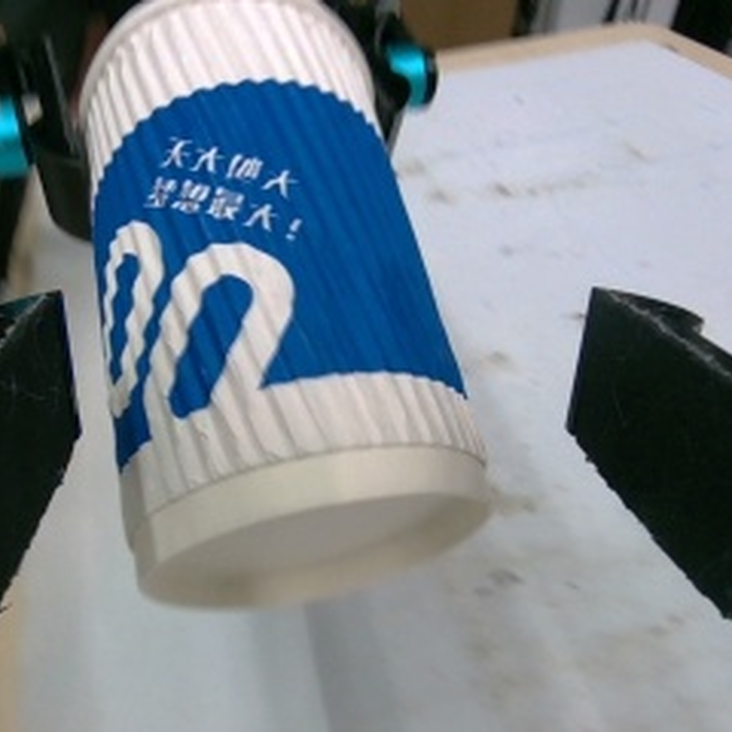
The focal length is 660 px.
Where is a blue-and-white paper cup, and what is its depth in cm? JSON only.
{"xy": [300, 443], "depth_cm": 9.2}
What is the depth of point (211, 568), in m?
0.101
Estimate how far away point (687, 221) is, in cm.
35.9
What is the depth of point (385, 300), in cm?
10.4
